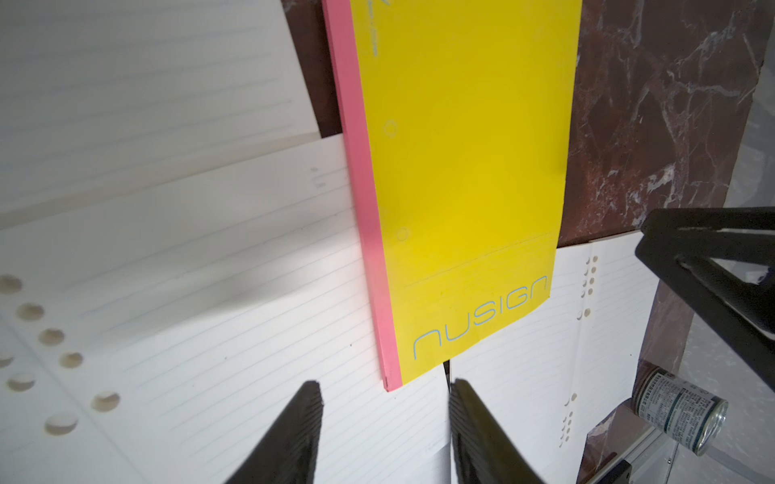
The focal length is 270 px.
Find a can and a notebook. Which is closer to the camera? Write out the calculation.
Can: at (679, 411), depth ≈ 34.1 cm
Notebook: at (461, 167), depth ≈ 14.6 cm
Depths: 14.6 < 34.1
Closer to the camera: notebook
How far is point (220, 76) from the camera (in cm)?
9.8
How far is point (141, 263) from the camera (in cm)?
10.0
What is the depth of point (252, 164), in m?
0.11
